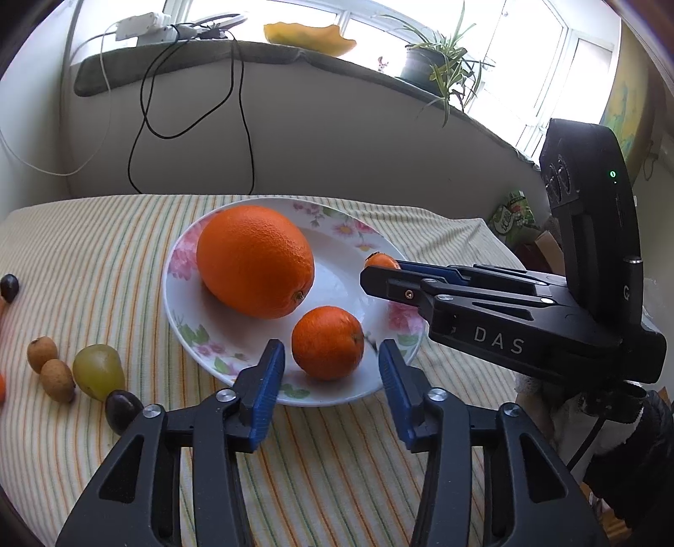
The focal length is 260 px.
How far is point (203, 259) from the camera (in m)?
0.130
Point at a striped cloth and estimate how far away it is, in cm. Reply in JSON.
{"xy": [331, 477], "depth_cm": 10.6}
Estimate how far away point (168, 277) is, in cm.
13.0
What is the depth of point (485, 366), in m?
0.190
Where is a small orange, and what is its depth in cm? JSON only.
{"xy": [328, 341], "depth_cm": 10.4}
